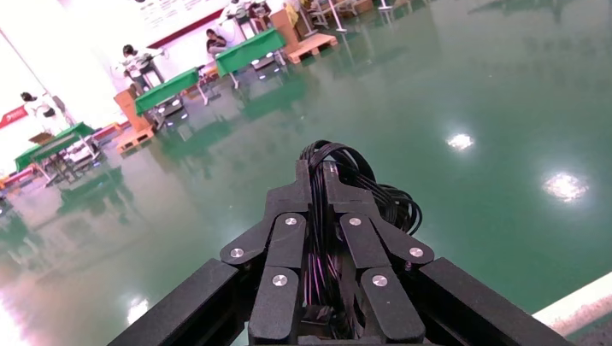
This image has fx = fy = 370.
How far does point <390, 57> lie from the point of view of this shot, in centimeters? I'd estimate 445.6 centimeters.
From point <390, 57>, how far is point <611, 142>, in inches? Roughly 113.8 inches.
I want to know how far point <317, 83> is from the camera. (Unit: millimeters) I'd estimate 4682 millimeters.
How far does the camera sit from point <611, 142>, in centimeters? 188.5 centimeters or so.
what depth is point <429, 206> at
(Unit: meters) 1.986 meters.
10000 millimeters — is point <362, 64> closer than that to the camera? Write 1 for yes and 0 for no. 1
